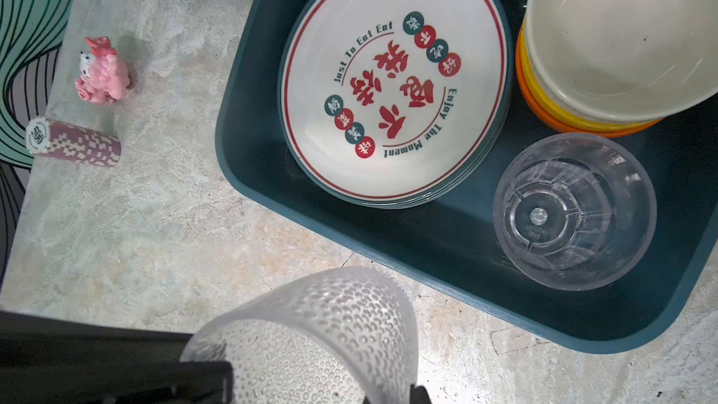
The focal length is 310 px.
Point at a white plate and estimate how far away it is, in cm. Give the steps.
Location: (395, 2)
Opposite edges: (282, 73), (506, 87)
Apparent size = √((506 - 282)² + (87 - 73)²) = 224 px
Actual size ≈ 19.3 cm
Depth = focal length × actual size / apparent size = 310 × 19.3 / 224 = 26.7 cm
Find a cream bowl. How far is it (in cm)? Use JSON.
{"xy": [646, 29], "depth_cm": 20.1}
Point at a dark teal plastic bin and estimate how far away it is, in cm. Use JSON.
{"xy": [435, 242], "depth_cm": 28.1}
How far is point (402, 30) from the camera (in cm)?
26.8
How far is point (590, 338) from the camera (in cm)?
19.0
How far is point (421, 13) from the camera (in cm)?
26.3
